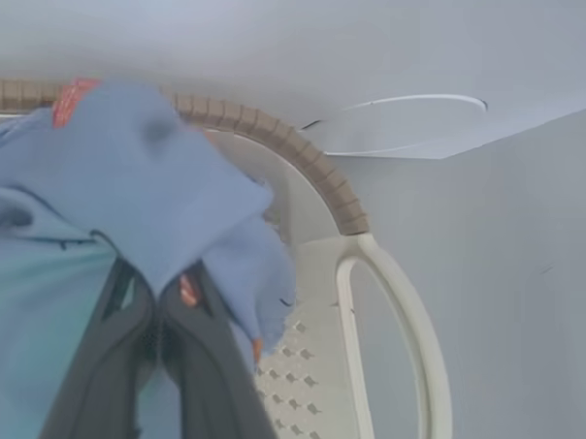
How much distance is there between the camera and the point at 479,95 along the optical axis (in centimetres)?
29.1

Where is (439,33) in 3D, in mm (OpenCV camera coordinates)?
(57, -74, 200)

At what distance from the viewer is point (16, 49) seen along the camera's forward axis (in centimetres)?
13.8

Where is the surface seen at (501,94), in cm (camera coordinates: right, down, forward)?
(11.4, -7.1, 29.3)

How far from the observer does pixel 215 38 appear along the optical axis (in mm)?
162

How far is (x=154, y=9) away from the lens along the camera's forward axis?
136 millimetres

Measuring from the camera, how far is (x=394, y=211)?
427mm

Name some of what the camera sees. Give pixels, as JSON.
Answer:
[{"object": "clothes", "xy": [16, 345]}]

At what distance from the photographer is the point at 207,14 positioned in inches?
5.73

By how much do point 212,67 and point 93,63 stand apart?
48 millimetres

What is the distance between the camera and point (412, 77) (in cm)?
24.3

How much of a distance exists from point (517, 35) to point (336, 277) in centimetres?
12.9

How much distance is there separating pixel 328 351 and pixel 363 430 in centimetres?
3.0

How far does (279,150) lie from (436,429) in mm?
107

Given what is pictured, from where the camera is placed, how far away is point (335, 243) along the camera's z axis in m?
0.198
